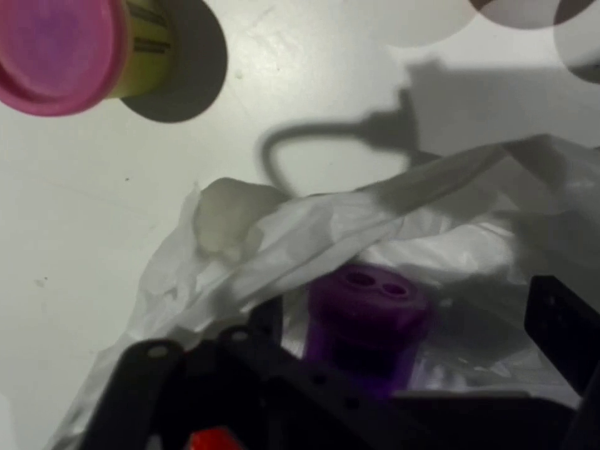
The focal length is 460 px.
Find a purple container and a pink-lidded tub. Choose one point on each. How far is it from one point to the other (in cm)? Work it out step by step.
Purple container: pixel (365, 319), depth ≈ 15.2 cm
Pink-lidded tub: pixel (43, 50), depth ≈ 13.5 cm
Gap across the image ≈ 12.7 cm
Depth gap = 15.2 − 13.5 = 1.7 cm
Distance = √(gap across the image² + depth gap²) = √(12.7² + 1.7²) = 12.8 cm
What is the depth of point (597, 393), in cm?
8.7
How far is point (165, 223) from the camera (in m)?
0.200
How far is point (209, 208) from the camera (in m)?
0.194
